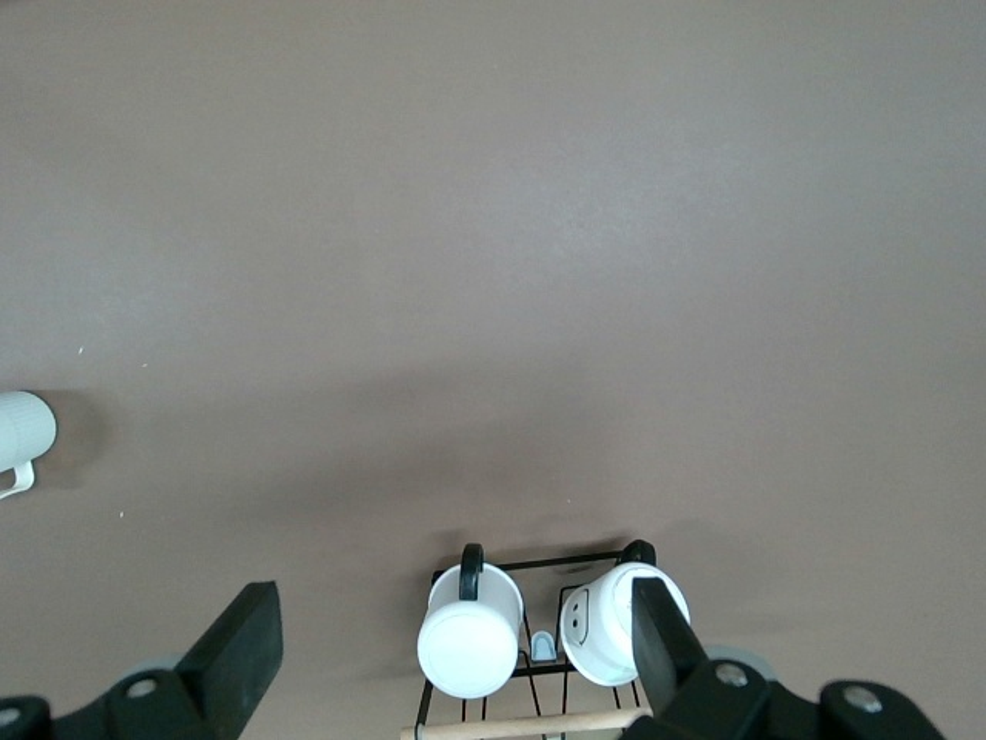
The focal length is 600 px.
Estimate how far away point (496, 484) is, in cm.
63.8
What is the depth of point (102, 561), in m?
0.669
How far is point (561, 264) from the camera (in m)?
0.599
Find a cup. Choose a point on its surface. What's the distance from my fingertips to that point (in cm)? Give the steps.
Where the fingertips would meet: at (457, 589), depth ≈ 16.4 cm
Cup: at (23, 433), depth ≈ 59.6 cm
Forward = object depth - fingertip depth = 59.6 - 16.4 = 43.2 cm
Right of the fingertips ≈ -46.7 cm
Down from the fingertips ≈ 0.2 cm
Total distance = sqrt(forward^2 + right^2 + down^2) = sqrt(43.2^2 + (-46.7)^2 + 0.2^2) = 63.6 cm
